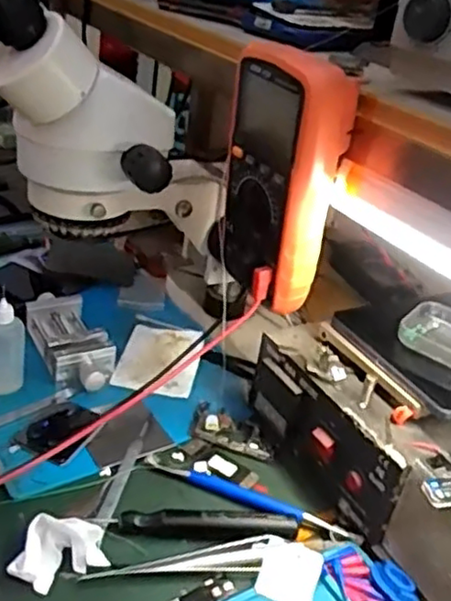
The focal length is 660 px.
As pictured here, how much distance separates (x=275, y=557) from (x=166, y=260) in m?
0.429

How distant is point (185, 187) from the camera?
0.574 metres

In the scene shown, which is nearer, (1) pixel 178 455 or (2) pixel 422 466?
(2) pixel 422 466

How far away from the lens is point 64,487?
1.612 ft

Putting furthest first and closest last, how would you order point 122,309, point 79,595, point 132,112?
point 122,309
point 132,112
point 79,595

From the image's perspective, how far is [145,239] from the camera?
34.16 inches

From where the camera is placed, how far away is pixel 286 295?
1.574ft

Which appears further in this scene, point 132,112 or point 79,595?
point 132,112

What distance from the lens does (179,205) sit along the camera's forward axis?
22.76 inches

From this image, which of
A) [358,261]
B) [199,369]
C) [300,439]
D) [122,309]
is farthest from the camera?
[358,261]

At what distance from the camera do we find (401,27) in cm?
40.1

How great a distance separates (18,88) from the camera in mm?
442

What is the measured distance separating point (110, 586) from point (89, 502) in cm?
6.8

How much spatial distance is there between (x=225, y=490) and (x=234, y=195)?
0.729 ft

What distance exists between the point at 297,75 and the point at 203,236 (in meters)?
0.234

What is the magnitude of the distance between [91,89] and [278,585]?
360 millimetres

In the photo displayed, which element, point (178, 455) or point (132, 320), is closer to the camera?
point (178, 455)

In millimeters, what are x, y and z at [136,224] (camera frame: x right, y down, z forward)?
(-118, -101, 870)

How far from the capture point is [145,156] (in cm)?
49.7

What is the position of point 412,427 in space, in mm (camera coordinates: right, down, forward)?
(131, 88, 478)

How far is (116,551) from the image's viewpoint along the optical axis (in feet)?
1.504

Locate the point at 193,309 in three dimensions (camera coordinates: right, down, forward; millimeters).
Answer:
(-35, 9, 729)

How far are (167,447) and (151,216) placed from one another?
41.5 cm
